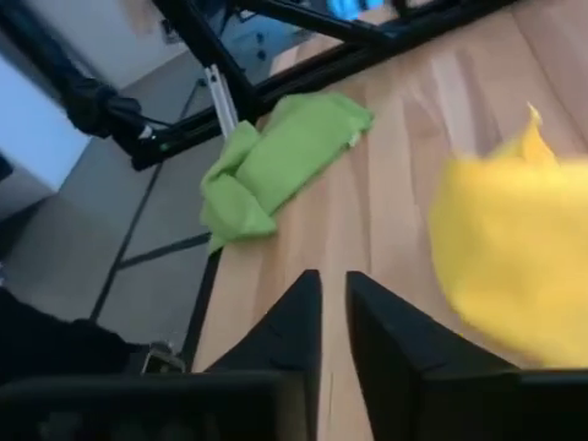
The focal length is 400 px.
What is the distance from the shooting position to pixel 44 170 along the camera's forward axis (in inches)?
140.70

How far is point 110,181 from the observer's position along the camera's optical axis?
311.9cm

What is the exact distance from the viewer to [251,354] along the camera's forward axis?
62 mm

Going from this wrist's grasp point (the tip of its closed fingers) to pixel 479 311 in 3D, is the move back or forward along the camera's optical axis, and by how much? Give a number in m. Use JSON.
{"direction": "forward", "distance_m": 0.161}

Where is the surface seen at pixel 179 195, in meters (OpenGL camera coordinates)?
(-0.679, 0.150, -2.384)

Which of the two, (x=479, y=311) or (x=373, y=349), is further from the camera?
(x=479, y=311)

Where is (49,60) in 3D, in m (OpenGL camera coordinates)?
(-0.391, 0.256, -0.639)

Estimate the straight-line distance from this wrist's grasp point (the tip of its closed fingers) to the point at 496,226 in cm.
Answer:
17.9

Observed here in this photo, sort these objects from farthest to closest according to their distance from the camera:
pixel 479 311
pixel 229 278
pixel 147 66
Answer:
1. pixel 147 66
2. pixel 229 278
3. pixel 479 311

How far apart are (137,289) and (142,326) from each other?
259 millimetres

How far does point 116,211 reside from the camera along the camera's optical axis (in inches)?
107.25

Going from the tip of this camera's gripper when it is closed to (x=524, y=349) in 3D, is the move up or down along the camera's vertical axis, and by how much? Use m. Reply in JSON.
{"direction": "down", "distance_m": 0.065}

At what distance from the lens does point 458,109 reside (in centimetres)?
41.3

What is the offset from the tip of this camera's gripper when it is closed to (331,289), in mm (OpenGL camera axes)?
(21, -45, -250)

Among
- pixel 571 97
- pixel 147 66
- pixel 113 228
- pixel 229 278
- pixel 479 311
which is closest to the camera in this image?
pixel 479 311

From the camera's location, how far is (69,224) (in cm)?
301.9

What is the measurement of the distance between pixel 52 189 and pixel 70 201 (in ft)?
1.504

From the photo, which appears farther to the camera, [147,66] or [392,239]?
[147,66]

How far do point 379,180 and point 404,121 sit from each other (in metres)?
0.087

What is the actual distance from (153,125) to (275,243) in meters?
0.438

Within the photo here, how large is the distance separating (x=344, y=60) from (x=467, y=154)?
278 millimetres

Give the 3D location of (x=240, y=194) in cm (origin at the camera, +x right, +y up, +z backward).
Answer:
(-6.2, 3.1, -47.0)

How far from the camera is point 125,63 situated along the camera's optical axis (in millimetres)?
4268

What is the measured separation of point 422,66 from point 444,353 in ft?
1.639

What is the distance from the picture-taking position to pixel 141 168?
2.486ft

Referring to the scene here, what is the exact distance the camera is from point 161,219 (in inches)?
91.42

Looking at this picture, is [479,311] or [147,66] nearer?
[479,311]
